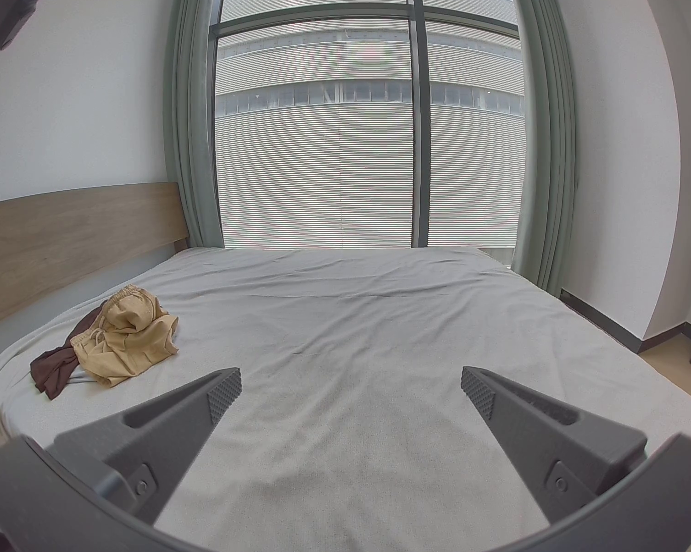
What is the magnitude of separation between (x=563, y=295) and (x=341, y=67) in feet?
7.313

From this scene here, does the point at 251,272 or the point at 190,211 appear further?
the point at 190,211

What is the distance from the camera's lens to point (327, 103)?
1303 mm

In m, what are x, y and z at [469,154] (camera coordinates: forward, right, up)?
(1.287, 0.793, 0.759)

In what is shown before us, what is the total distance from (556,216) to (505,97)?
2.849ft

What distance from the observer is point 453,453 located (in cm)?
30.6

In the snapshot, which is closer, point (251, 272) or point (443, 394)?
point (443, 394)

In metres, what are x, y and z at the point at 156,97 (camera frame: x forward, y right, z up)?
(1.056, -1.285, 1.146)

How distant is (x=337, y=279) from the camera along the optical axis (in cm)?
99.8

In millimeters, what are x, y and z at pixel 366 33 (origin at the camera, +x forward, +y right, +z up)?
(1115, 138, 1617)

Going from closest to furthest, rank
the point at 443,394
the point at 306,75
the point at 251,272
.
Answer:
the point at 443,394 < the point at 251,272 < the point at 306,75

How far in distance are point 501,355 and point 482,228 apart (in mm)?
1199

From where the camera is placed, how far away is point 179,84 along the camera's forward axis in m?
1.059

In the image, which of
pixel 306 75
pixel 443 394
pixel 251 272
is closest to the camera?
pixel 443 394

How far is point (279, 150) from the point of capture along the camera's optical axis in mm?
1414

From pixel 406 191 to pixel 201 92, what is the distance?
152.1 centimetres

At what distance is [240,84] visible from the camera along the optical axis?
1255 mm

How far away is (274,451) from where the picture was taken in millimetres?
332

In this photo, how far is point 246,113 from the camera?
132.7cm

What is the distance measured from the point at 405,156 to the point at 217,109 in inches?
54.04

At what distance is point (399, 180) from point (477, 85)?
85.7cm

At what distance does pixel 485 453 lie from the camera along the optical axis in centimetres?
28.8
